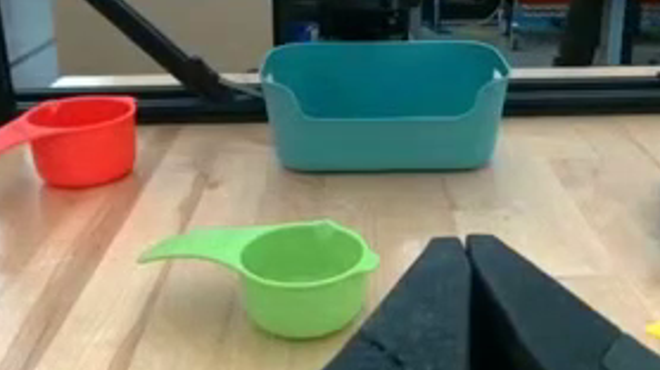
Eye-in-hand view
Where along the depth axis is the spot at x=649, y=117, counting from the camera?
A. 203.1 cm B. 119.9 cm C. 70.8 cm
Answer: C
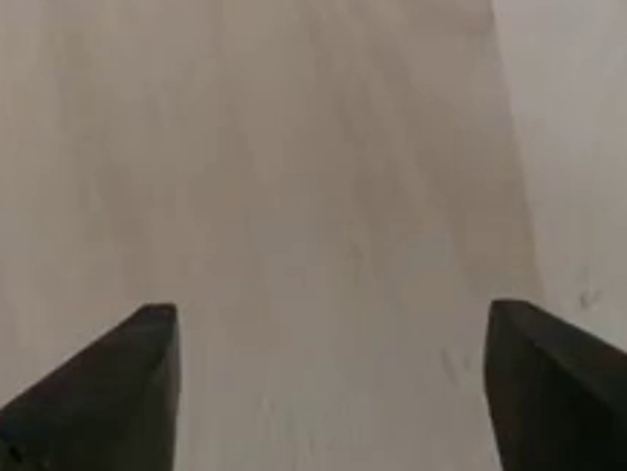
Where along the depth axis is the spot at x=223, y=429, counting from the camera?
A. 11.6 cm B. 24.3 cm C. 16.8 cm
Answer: C
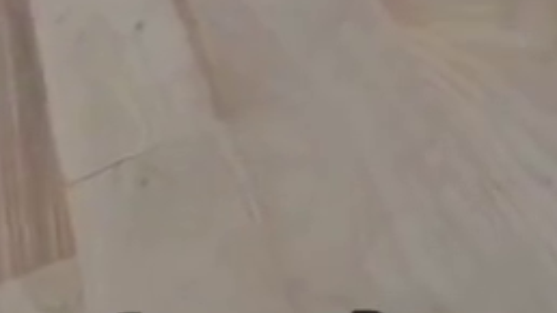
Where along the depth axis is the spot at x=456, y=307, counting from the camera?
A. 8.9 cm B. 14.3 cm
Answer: B
